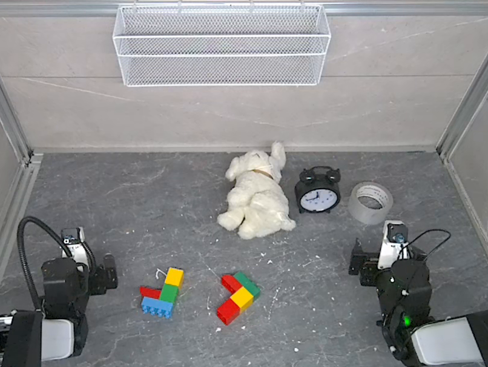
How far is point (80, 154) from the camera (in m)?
1.232
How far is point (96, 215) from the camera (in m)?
1.094
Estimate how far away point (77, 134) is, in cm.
123.9
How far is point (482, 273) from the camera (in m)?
0.994
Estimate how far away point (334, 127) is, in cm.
121.1
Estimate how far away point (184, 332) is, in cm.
90.6
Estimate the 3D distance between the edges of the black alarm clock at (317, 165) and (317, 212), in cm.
12.2
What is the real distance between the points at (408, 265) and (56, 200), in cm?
83.4
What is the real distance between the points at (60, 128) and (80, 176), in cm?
14.8
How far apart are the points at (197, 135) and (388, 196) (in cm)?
52.5
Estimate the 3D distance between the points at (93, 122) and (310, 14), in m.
0.628
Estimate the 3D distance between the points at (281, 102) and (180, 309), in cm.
58.6
